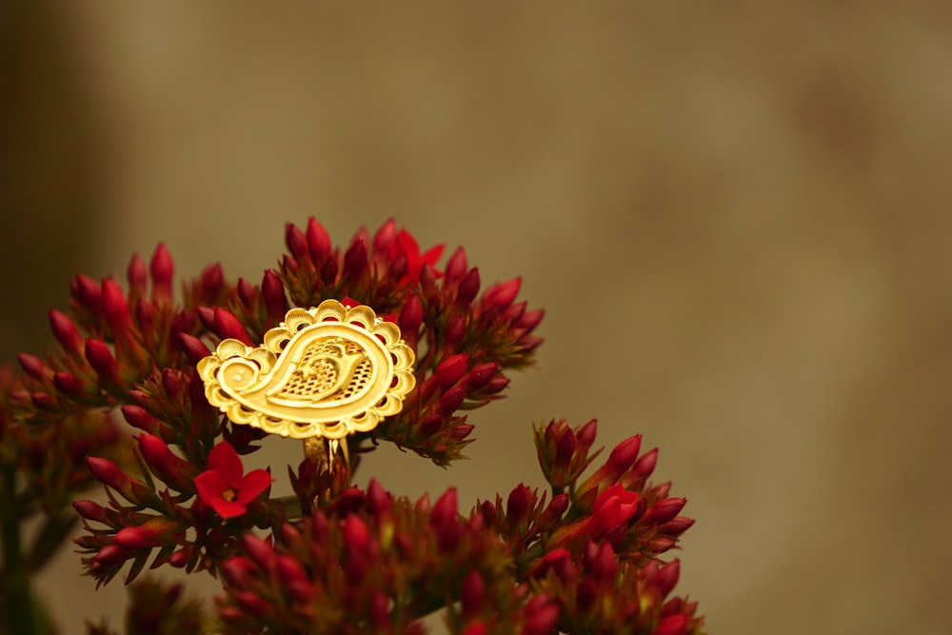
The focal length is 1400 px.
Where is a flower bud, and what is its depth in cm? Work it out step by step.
Location: (120, 481)
Endpoints: (86, 458), (153, 501)
Span in the image = √((153 - 86)² + (501 - 458)²) = 80 px
True span ≈ 1.1 cm
Depth = focal length × true span / span in the image = 1400 × 1.1 / 80 = 19.3 cm
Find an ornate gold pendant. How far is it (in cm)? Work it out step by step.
Location: (314, 374)
Endpoints: (206, 387), (413, 359)
Span in the image = √((413 - 206)² + (387 - 359)²) = 209 px
True span ≈ 2.9 cm
Depth = focal length × true span / span in the image = 1400 × 2.9 / 209 = 19.4 cm
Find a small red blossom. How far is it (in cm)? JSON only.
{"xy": [229, 482], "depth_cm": 18.3}
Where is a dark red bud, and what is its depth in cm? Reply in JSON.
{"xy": [148, 534], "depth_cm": 18.4}
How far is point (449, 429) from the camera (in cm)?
19.5
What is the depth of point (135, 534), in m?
0.18
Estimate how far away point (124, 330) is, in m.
0.21
